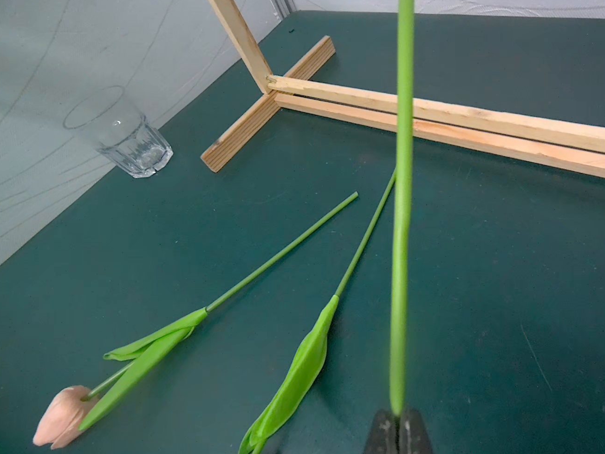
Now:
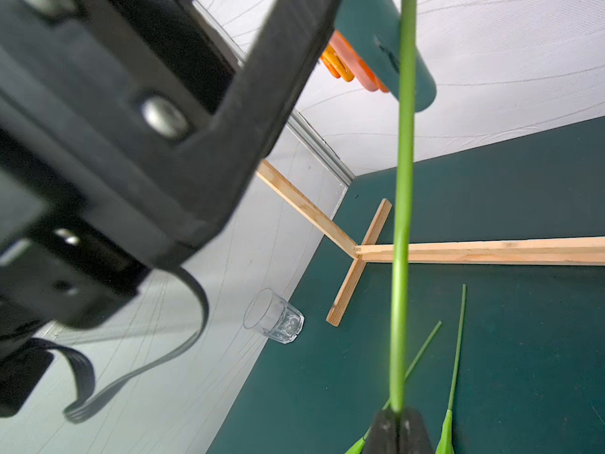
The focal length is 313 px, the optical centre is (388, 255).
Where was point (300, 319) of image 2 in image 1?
[166, 152]
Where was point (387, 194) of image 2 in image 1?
[332, 32]
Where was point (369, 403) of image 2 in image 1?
[230, 271]
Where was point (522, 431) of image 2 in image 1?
[424, 338]
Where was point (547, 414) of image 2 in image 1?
[461, 324]
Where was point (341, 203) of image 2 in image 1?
[270, 33]
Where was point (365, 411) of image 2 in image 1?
[219, 282]
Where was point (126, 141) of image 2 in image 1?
out of view
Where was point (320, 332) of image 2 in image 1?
[190, 174]
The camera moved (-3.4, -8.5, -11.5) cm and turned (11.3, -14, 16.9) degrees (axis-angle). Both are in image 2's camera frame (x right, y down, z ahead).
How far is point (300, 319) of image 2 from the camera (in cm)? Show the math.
In image 1: (166, 152)
Lens distortion: small, but non-square pixels can throw off triangulation
Estimated depth ≈ 65.1 cm
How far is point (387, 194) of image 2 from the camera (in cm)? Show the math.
In image 1: (332, 32)
Lens distortion: small, but non-square pixels can throw off triangulation
Estimated depth ≈ 74.9 cm
